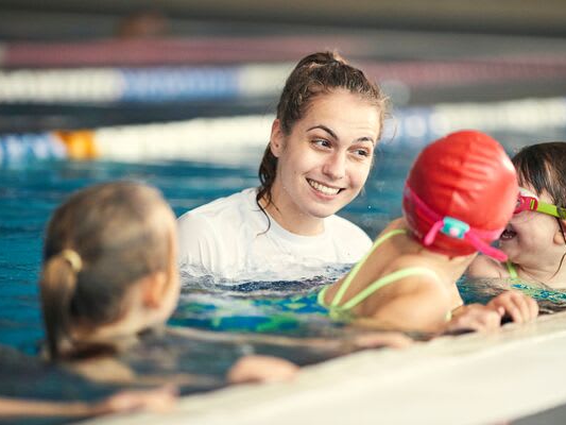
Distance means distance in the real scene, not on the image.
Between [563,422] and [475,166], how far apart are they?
690 mm

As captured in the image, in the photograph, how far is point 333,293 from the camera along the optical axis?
17.7ft

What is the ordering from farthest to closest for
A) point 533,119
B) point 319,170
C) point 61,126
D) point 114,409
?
point 533,119
point 61,126
point 319,170
point 114,409

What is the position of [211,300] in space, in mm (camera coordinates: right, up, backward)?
(-224, -275, -5858)

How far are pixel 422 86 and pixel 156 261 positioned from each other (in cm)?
1790

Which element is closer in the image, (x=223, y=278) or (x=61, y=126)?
(x=223, y=278)

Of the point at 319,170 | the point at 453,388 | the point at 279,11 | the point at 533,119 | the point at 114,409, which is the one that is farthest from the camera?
the point at 279,11

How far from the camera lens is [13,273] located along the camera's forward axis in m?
7.03

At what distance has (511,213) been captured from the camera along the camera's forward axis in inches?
195

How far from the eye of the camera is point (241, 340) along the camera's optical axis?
188 inches

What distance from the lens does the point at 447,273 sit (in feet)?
16.3

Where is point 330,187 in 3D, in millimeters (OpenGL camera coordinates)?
(162, 85, -6326)

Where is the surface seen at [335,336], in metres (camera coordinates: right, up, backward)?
(0.14, -0.32, -4.84)

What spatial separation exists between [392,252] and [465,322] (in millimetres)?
272

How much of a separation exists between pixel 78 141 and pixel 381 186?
2762mm

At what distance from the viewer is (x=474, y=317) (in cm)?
493

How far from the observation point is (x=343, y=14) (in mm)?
32923

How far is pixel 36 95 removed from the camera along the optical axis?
1806 centimetres

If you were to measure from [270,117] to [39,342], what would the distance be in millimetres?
12836

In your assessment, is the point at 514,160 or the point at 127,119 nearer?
the point at 514,160

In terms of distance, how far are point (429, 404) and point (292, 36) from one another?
76.9ft

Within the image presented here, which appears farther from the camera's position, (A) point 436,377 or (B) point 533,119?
(B) point 533,119

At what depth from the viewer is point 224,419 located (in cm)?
361
